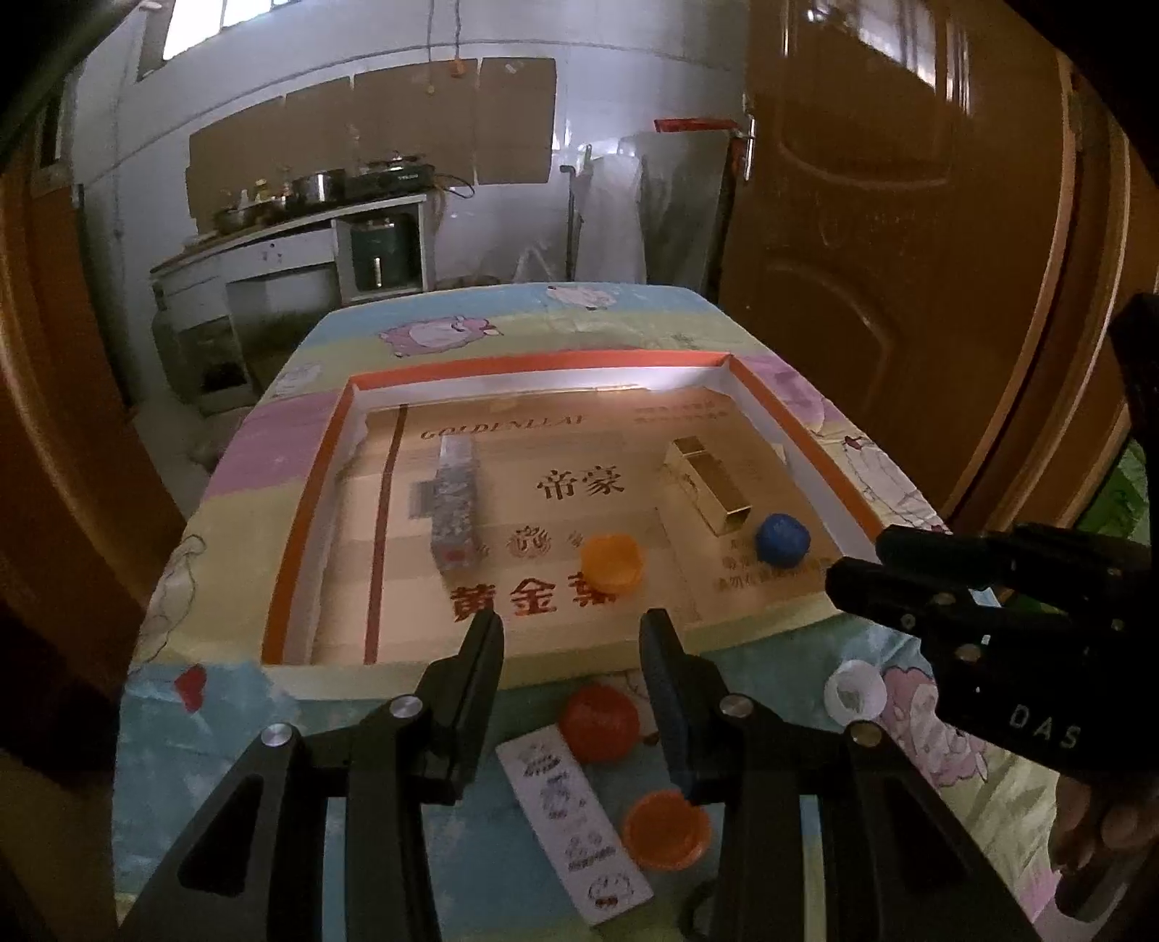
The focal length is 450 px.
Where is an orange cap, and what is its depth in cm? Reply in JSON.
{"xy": [613, 562], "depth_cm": 20.2}
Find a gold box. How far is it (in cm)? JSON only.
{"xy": [714, 486], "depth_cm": 23.1}
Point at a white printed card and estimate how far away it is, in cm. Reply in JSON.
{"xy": [573, 823], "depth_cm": 12.2}
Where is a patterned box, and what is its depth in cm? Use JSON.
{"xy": [457, 504], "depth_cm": 21.0}
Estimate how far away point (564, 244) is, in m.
1.803
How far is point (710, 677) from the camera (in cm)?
8.9
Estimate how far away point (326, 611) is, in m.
0.185
